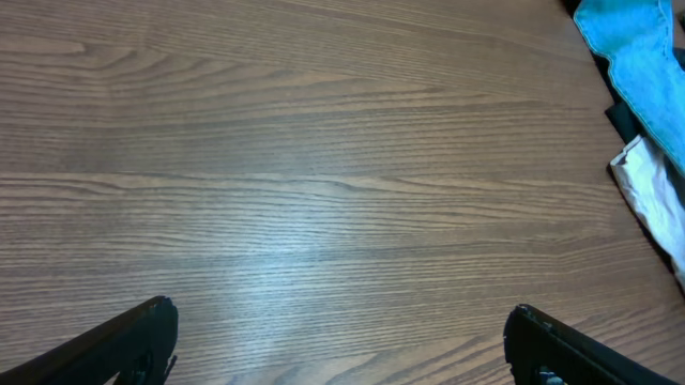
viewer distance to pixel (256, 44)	36 cm.
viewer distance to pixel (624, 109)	53 cm.
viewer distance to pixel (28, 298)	23 cm.
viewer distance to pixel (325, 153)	35 cm.
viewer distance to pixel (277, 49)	37 cm.
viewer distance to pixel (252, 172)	32 cm.
